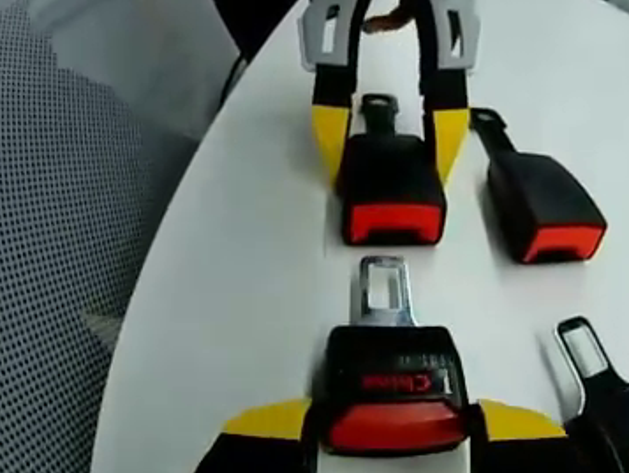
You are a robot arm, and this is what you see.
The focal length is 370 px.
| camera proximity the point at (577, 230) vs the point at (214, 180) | the point at (577, 230) |
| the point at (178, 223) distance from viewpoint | 0.212 m |
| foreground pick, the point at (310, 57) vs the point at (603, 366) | the point at (603, 366) |
